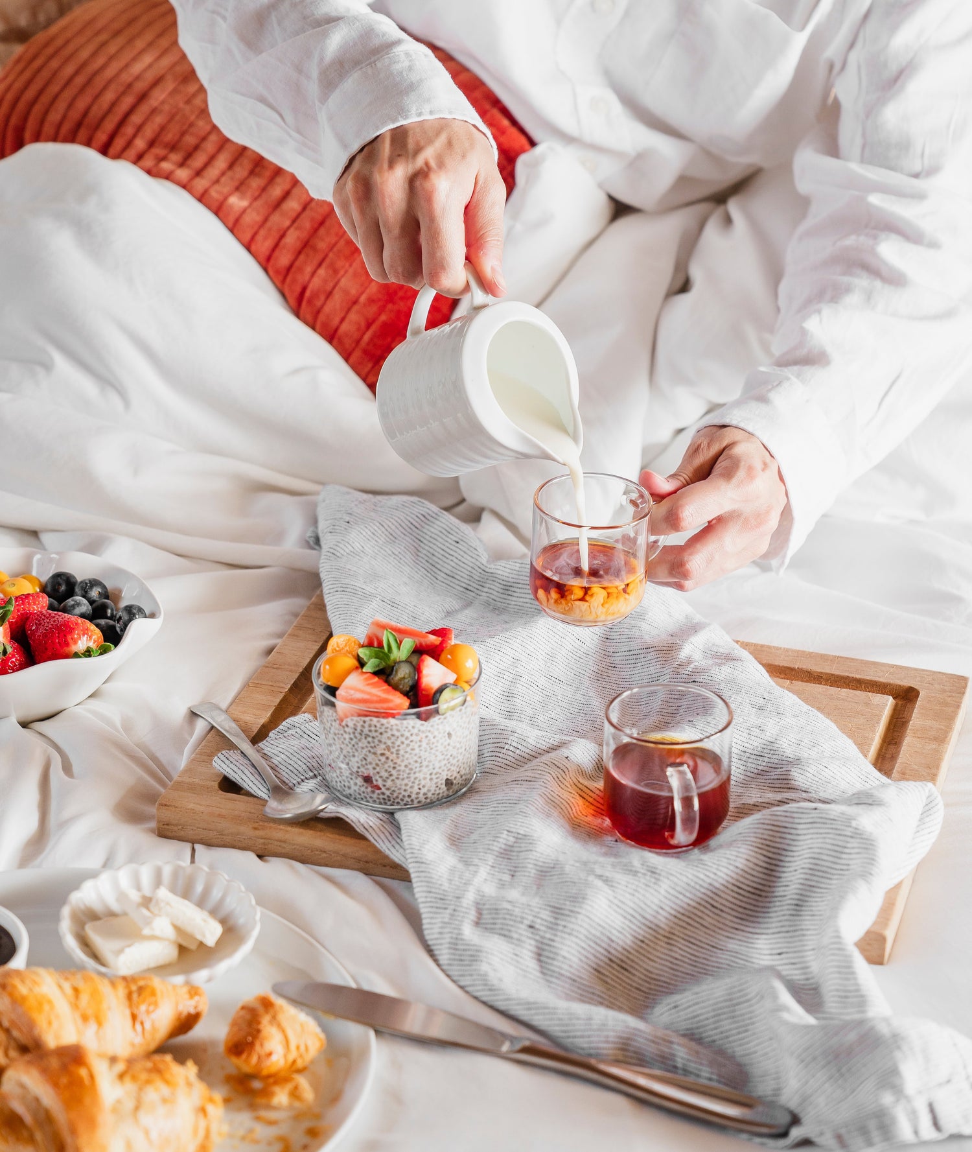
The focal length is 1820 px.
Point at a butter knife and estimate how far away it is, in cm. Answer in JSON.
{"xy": [545, 1054], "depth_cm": 72.1}
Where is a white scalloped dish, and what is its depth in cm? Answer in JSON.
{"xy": [182, 886], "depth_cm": 77.8}
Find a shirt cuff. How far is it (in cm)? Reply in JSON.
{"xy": [791, 452], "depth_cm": 100.7}
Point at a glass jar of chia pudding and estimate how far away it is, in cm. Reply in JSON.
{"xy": [398, 750], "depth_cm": 83.7}
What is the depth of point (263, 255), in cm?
123.2
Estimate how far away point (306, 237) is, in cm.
122.4
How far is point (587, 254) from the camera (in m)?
1.229
